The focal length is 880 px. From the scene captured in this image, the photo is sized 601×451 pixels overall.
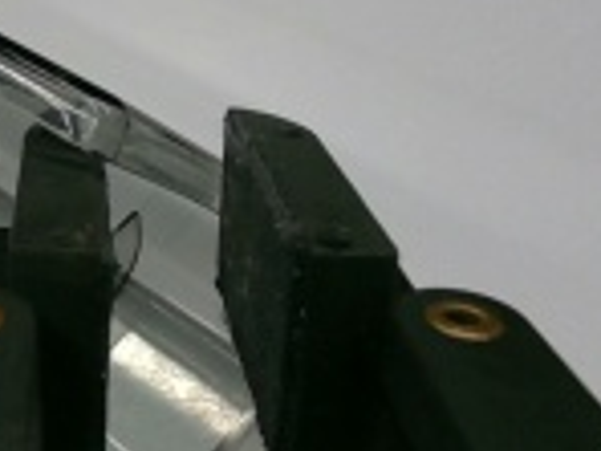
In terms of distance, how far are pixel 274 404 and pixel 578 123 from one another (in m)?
0.243

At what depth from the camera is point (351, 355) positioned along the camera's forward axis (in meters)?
0.080

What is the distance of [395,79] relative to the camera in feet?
1.021

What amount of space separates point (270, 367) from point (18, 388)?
29 mm

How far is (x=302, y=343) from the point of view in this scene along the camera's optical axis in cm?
7.8

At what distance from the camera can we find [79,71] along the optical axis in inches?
11.92

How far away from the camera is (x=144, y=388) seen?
22.7cm

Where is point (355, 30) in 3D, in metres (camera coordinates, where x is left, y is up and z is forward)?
(-0.019, 0.071, 0.327)

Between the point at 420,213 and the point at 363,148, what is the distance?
2.9 cm

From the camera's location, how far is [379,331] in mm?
79

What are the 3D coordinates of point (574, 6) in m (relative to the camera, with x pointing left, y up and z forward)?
(-0.096, 0.080, 0.343)

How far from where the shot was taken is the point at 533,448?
0.063 m

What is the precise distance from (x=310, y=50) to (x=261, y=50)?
0.017 m

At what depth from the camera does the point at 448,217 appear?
275 mm

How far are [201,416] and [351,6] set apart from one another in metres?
0.176

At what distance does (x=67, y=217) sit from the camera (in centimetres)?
7.8

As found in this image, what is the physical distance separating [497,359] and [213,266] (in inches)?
6.67

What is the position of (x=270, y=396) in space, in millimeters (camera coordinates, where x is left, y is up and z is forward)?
(3, -15, 84)
